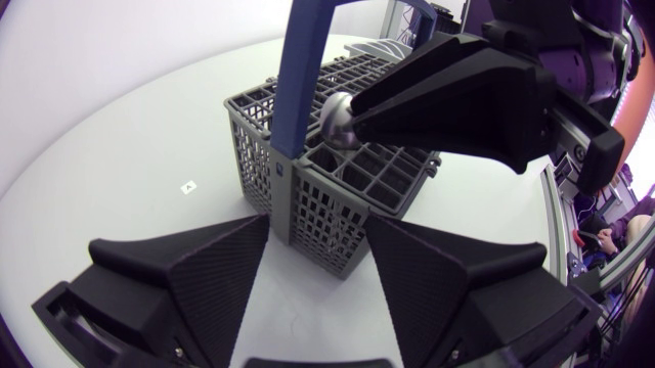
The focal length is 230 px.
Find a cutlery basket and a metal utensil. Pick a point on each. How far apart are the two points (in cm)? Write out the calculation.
Cutlery basket: pixel (256, 153), depth ≈ 15.8 cm
Metal utensil: pixel (336, 121), depth ≈ 12.5 cm
Offset across the image ≈ 5.5 cm
Depth offset = 15.8 - 12.5 = 3.3 cm
Distance = √(offset across the image² + depth offset²) = √(5.5² + 3.3²) = 6.4 cm
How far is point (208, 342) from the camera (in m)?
0.05
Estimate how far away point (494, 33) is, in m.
0.08
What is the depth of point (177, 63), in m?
0.47
